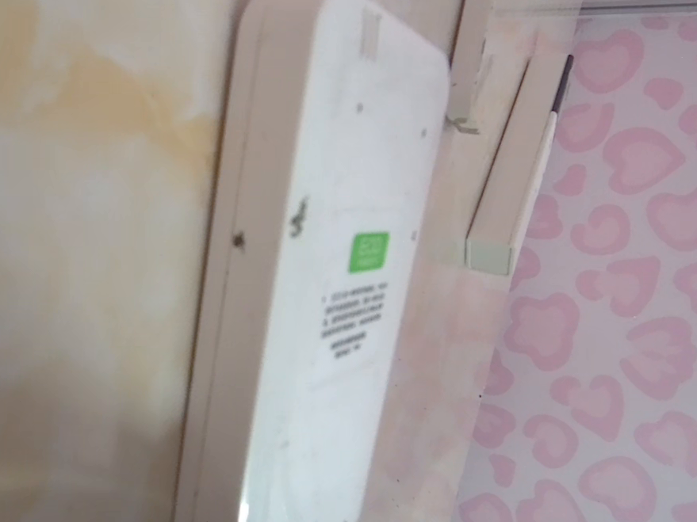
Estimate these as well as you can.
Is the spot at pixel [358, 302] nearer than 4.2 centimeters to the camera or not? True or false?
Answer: False.
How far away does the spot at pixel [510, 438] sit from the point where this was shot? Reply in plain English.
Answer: In camera coordinates, the spot at pixel [510, 438] has a depth of 74.1 centimeters.
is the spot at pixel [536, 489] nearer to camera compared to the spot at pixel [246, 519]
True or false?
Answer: False.
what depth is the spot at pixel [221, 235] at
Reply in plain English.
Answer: From the lens, the spot at pixel [221, 235] is about 7.7 centimeters away.
